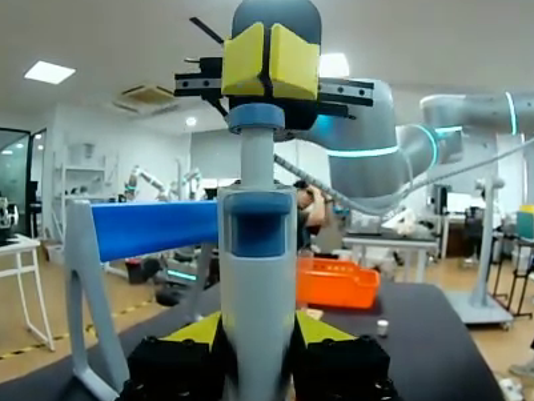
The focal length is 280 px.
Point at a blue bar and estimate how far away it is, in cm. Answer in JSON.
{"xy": [133, 228], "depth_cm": 32.9}
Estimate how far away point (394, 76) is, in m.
3.149
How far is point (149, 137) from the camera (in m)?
5.586
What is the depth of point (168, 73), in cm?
331.3
